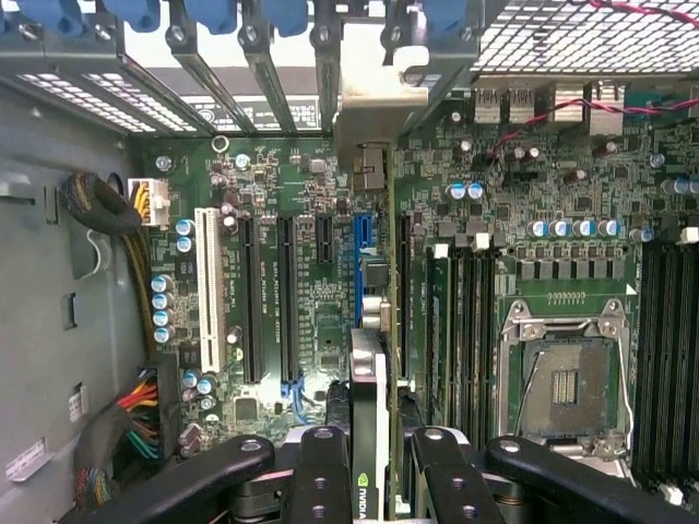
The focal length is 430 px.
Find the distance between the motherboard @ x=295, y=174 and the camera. I'd say 23.2 centimetres.
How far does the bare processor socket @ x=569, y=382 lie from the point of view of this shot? 24.7 centimetres, roughly.
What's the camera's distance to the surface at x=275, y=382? It's roughly 24.0 centimetres from the lens.
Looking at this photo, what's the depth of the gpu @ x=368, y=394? I'd say 13.2 centimetres.
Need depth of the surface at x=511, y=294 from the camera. The camera is 24.1 centimetres from the surface at x=511, y=294.
